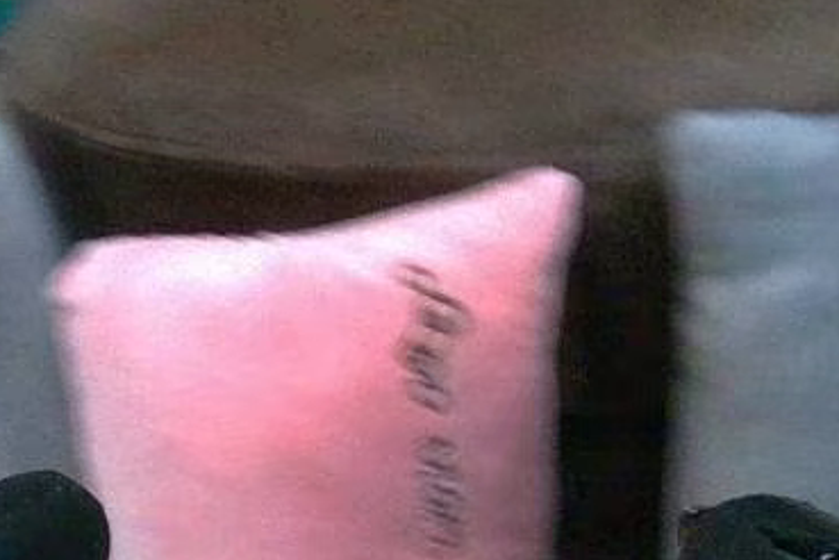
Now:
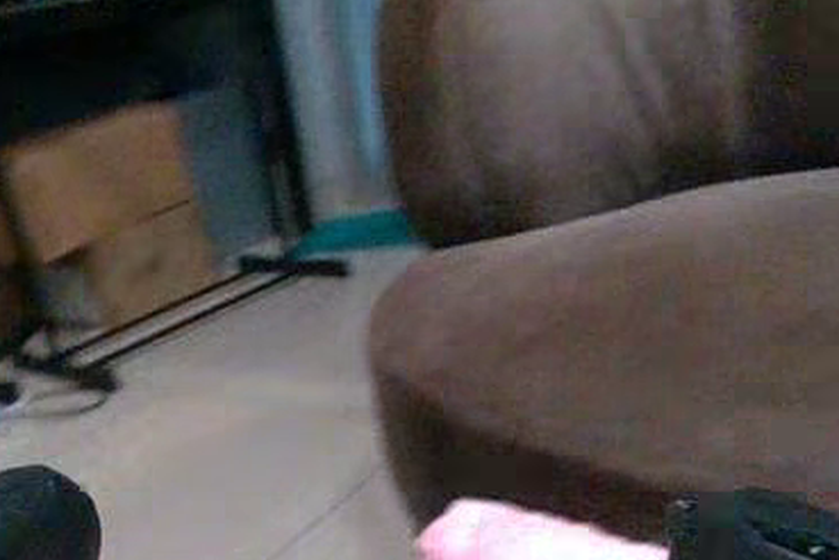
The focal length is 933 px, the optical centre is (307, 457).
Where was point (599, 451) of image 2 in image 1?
[225, 150]
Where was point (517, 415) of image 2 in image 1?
[139, 129]
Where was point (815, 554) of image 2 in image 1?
on the gripper
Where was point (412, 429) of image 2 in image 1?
[45, 175]
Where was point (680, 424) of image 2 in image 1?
[300, 105]
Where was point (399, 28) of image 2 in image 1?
out of view
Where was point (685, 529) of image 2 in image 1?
on the gripper
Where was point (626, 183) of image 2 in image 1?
out of view
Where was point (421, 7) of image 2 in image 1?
out of view
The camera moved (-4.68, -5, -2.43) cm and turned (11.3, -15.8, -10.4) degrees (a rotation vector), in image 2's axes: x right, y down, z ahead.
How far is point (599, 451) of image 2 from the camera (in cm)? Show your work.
Same point in image 1: (225, 150)
Lens distortion: small
With the camera's turn undone = (225, 150) rotated by (-11.3, 15.8, 10.4) degrees = (521, 354)
Parallax in y = 354 - 451 = -97 px
Pixels from centre = 354 - 457 = -103 px
Depth = (focal length * move down - pixels from centre * move ahead) / parallax = (933 * (-5) - (-103) * (-2.43)) / (-97) = (-4665 - 250.29) / (-97) = -4915.29 / (-97) = 50.7 cm
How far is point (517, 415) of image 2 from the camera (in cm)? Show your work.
Same point in image 1: (139, 129)
Lens distortion: small
With the camera's turn undone = (139, 129) rotated by (-11.3, 15.8, 10.4) degrees = (442, 325)
Parallax in y = 325 - 415 = -90 px
Pixels from centre = 325 - 457 = -132 px
Depth = (focal length * move down - pixels from centre * move ahead) / parallax = (933 * (-5) - (-132) * (-2.43)) / (-90) = (-4665 - 320.76) / (-90) = -4985.76 / (-90) = 55.4 cm
